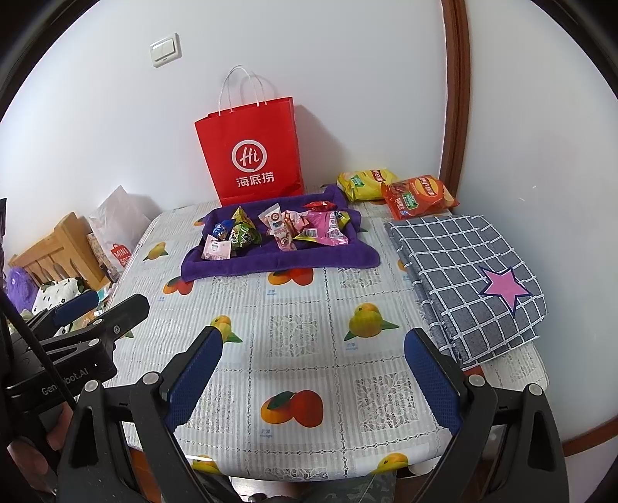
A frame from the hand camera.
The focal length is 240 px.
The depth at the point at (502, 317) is 28 cm.
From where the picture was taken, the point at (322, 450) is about 23 cm away.
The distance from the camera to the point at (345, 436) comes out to 24 cm.
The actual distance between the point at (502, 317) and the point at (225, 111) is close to 76 cm.
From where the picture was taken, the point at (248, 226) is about 46 cm away.
